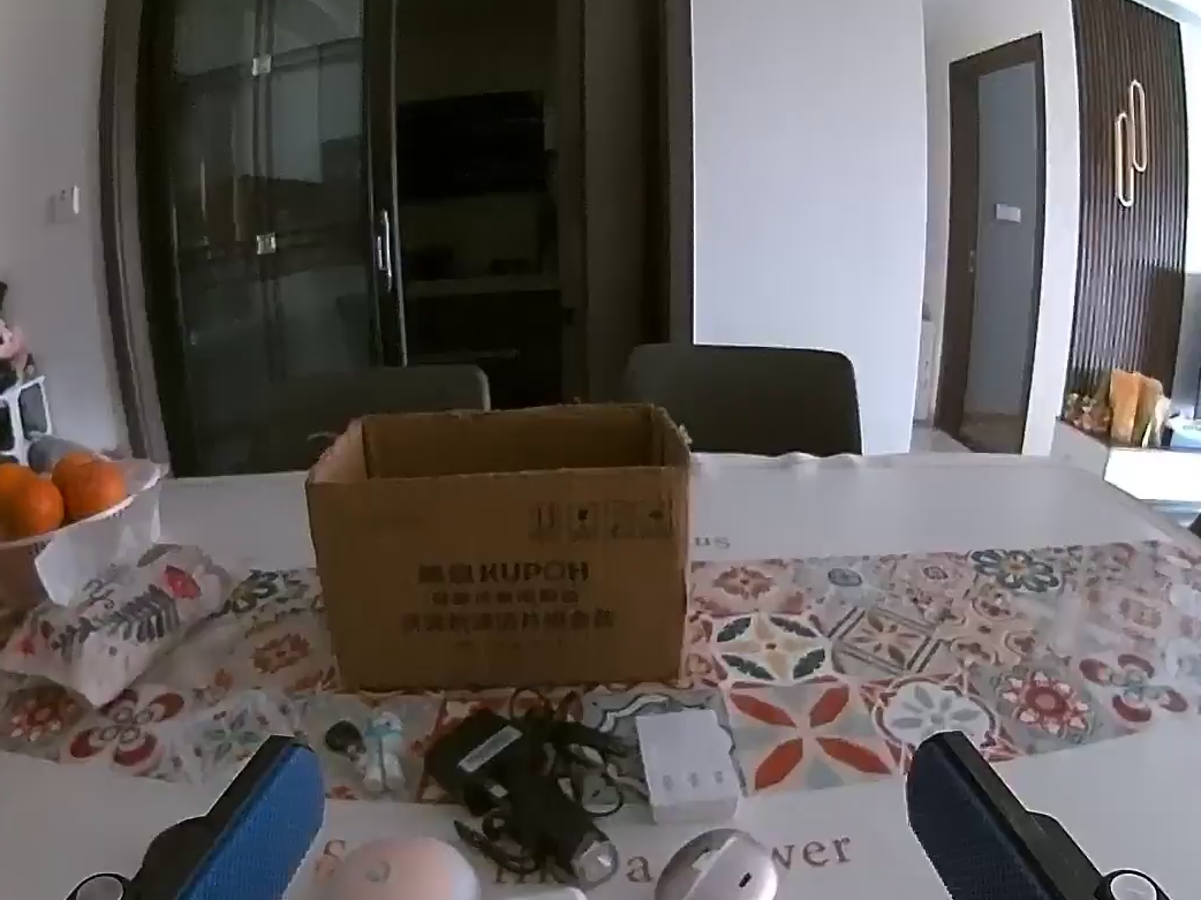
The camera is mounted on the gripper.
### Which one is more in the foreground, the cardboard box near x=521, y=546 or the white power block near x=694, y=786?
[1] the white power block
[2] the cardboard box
1

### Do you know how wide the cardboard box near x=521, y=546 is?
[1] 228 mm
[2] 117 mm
1

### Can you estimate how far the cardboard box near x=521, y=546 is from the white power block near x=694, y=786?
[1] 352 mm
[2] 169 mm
2

